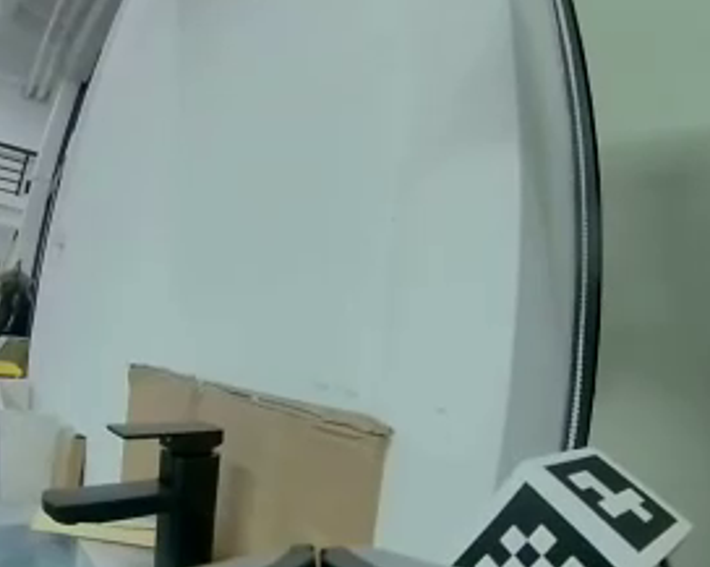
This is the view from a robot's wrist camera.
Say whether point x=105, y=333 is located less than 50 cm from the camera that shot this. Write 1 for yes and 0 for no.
0
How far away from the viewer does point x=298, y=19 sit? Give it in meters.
~0.605 m.
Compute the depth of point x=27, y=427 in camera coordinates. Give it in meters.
~0.920 m.
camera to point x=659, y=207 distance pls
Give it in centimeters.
~41.6 cm.
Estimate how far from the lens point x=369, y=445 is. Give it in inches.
~11.6 in.
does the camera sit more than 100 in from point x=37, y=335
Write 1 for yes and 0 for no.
0
